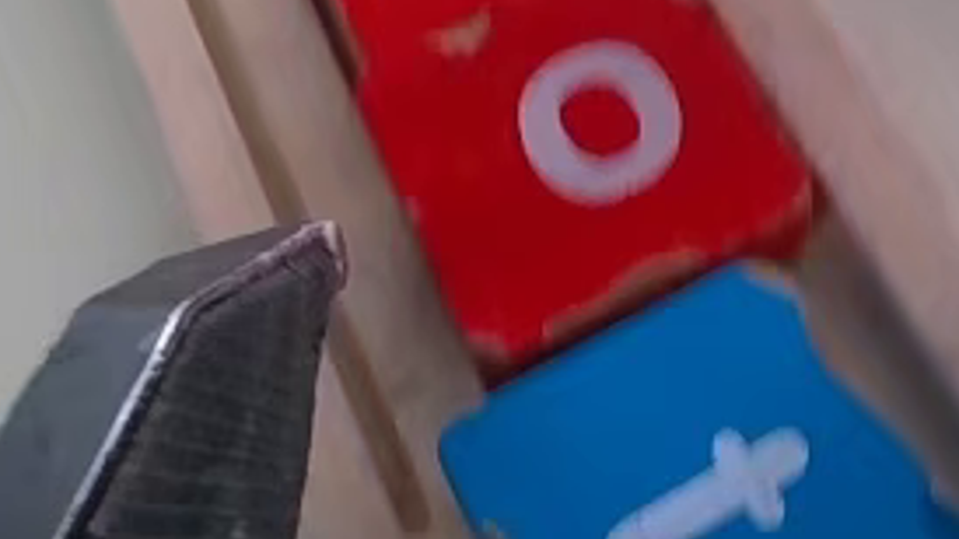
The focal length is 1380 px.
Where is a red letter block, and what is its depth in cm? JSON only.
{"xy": [589, 152], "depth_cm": 11.6}
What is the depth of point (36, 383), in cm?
7.2
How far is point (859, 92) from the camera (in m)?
0.122
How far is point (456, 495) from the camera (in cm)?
10.4
